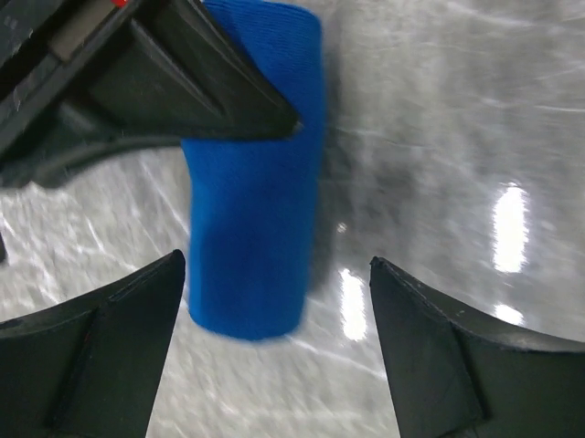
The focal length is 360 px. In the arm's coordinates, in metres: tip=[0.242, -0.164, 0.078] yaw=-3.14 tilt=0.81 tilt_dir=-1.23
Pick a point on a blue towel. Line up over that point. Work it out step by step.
Blue towel: at (254, 187)
Where the gripper would land: (292, 254)
Offset right in the picture ≈ -0.015 m
Offset up in the picture ≈ 0.031 m
Picture right, in the arm's axes = (cos(yaw), sin(yaw)) = (cos(-3.14), sin(-3.14)) = (-1.000, -0.002)
Picture up, in the arm's axes = (-sin(yaw), cos(yaw)) = (0.002, -1.000)
Move = offset right · picture right + offset up · picture up = -0.015 · (-1.000, -0.002) + 0.031 · (0.002, -1.000) = (0.015, -0.031) m
Goal = tip + move = (0.242, -0.164) + (0.015, -0.031) = (0.257, -0.195) m
Distance to move = √(0.015² + (-0.031)²) = 0.034 m
Lined up before the move (within 0.02 m)? 0.034 ≥ 0.02, so no
